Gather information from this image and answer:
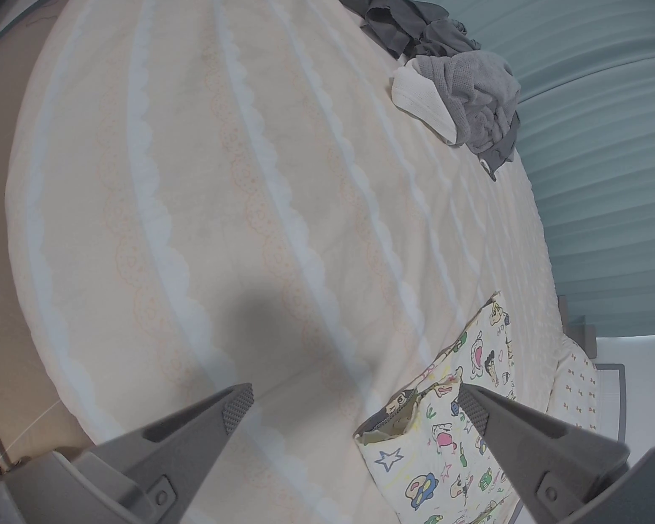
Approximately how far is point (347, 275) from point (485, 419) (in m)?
0.122

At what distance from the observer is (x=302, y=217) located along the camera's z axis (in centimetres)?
14.9

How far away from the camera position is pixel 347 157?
0.598ft

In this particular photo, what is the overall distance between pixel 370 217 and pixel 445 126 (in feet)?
0.753

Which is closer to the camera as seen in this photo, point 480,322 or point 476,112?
point 480,322

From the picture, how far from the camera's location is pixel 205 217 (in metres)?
0.118

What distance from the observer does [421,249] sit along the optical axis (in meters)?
0.210

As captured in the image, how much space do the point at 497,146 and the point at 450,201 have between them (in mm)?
262

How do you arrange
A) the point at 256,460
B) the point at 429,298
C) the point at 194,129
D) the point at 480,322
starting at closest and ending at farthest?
the point at 256,460, the point at 194,129, the point at 429,298, the point at 480,322

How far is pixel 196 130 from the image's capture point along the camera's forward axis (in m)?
0.121

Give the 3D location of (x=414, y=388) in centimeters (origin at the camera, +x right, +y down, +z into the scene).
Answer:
(7.6, 11.3, 16.6)

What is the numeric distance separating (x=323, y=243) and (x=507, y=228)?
47.5cm

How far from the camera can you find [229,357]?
110 millimetres

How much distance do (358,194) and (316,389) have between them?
15.3cm

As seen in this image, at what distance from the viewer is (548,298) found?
0.607 m

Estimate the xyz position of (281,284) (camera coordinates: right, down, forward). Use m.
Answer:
(-0.028, 0.014, 0.133)

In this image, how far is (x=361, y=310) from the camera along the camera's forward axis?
0.524ft

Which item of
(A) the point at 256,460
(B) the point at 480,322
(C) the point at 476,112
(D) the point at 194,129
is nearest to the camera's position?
(A) the point at 256,460

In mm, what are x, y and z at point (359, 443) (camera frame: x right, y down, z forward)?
(20, 130, 125)

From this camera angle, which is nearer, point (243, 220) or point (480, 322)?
point (243, 220)

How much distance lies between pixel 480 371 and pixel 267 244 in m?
0.301

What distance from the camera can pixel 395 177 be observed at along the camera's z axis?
0.210 meters

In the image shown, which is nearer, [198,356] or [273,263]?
[198,356]
